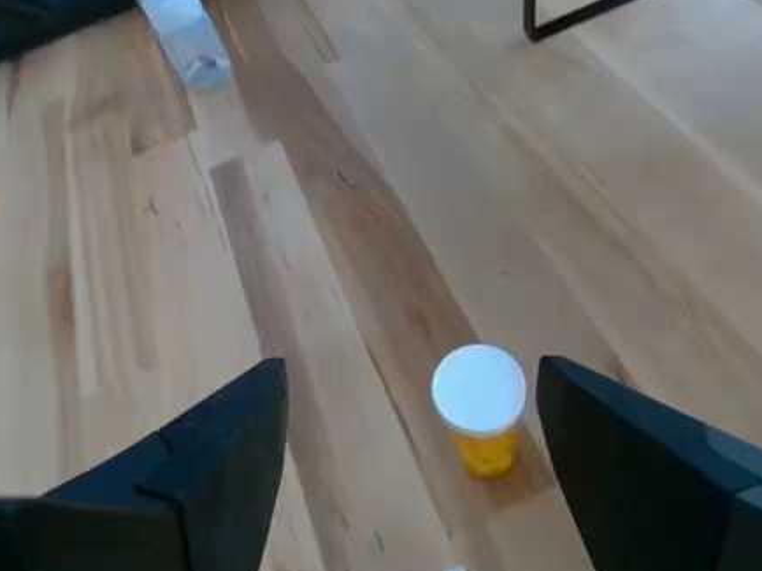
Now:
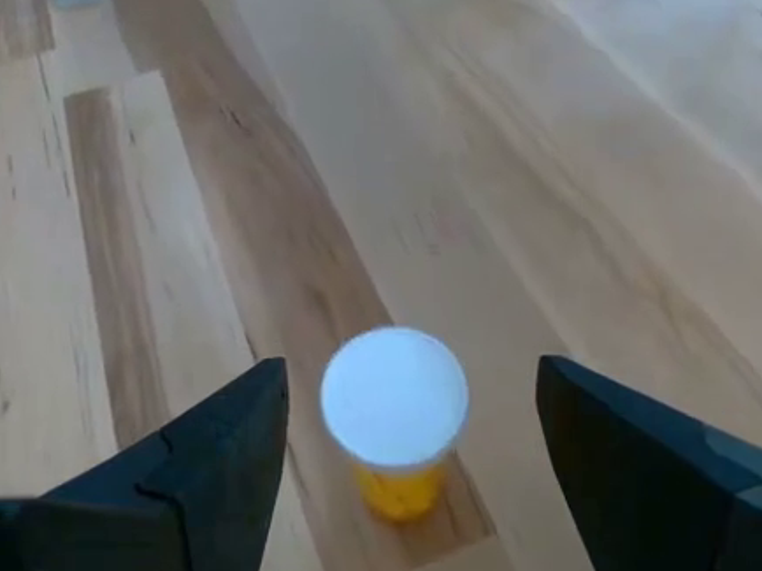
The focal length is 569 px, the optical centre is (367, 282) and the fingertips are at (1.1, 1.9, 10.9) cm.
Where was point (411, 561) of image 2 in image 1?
[495, 506]
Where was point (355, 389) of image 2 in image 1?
[454, 385]
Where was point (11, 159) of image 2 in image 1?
[179, 222]
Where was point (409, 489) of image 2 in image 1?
[492, 453]
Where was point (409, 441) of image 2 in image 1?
[487, 419]
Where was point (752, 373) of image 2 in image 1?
out of view
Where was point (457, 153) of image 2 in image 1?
[520, 195]
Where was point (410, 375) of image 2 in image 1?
[490, 376]
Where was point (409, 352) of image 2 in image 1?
[489, 361]
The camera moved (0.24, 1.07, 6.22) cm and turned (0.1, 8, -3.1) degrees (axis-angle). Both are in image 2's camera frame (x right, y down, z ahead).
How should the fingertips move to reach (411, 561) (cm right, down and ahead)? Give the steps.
Same point in image 1: (495, 506)
Lens distortion: small
Corrected for the turn = (495, 506) rotated by (-0.1, -8, 3.1) degrees = (402, 507)
Parallax in y = 507 - 561 = -54 px
Pixels from centre = 507 - 282 = 225 px
Depth = (focal length × move down - pixels from centre × move ahead) / parallax = (569 × 1.07 - 225 × 6.22) / (-54) = (608.83 - 1399.5) / (-54) = -790.67 / (-54) = 14.6 cm
Right of the camera = (x - centre x) × depth / focal length = (411 - 367) × 14.6 / 569 = 1.1 cm
Down from the camera = (y - centre y) × depth / focal length = (561 - 282) × 14.6 / 569 = 7.2 cm
Offset = (right, down, depth) - fingertips = (1.1, 7.2, 14.6) - (1.1, 1.9, 10.9) = (0.0, 5.3, 3.7) cm
If I closed now, would that point be between the fingertips? no
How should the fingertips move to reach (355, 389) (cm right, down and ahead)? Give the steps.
Same point in image 1: (454, 385)
Lens distortion: small
Corrected for the turn = (454, 385) rotated by (-0.1, -8, 3.1) degrees = (368, 387)
Parallax in x = 368 - 355 = 13 px
Pixels from centre = 368 - 367 = 1 px
Depth = (focal length × move right - pixels from centre × move ahead) / parallax = (569 × 0.24 - 1 × 6.22) / 13 = (136.56 - 6.22) / 13 = 130.34 / 13 = 10.0 cm
Right of the camera = (x - centre x) × depth / focal length = (355 - 367) × 10.0 / 569 = -0.2 cm
Down from the camera = (y - centre y) × depth / focal length = (389 - 282) × 10.0 / 569 = 1.9 cm
Offset = (right, down, depth) - fingertips = (-0.2, 1.9, 10.0) - (1.1, 1.9, 10.9) = (-1.3, 0.0, -0.9) cm
If I closed now, would that point be between the fingertips? yes
